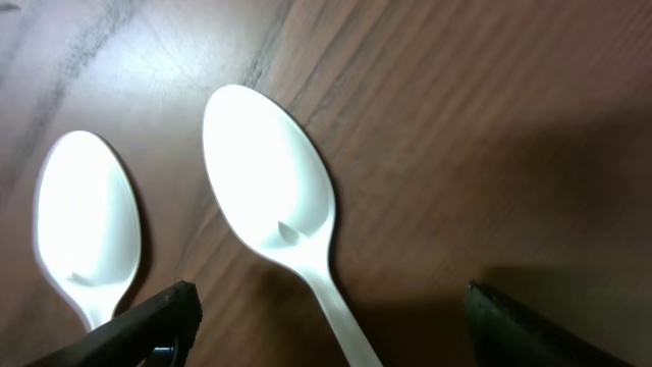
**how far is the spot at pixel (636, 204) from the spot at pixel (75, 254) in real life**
Approx. 197 mm.

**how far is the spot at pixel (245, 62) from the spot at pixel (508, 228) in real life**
Approx. 105 mm.

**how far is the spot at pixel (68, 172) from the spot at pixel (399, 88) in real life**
Approx. 118 mm.

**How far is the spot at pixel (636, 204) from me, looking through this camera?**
Approx. 110 mm.

